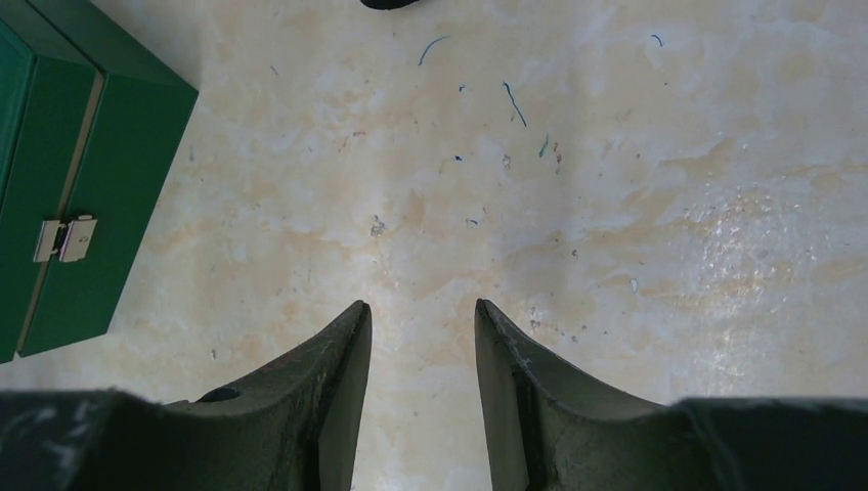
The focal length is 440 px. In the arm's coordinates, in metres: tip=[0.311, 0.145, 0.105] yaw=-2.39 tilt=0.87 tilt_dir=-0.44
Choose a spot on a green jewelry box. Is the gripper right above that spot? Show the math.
Green jewelry box: at (97, 102)
Spot straight below the gripper: (494, 275)
Offset right in the picture ≈ -0.218 m
Offset up in the picture ≈ 0.093 m
Picture right, in the arm's axes = (cos(yaw), sin(yaw)) = (cos(-2.39), sin(-2.39)) = (-0.731, -0.683)
Picture up, in the arm's axes = (-sin(yaw), cos(yaw)) = (0.683, -0.731)
Move = offset right × picture right + offset up × picture up = -0.218 × (-0.731, -0.683) + 0.093 × (0.683, -0.731) = (0.223, 0.081) m
Target = tip + move = (0.311, 0.145) + (0.223, 0.081) = (0.534, 0.226) m
Distance to move = √(0.223² + 0.081²) = 0.237 m
Lined up (within 0.02 m)? 0.237 ≥ 0.02, so no
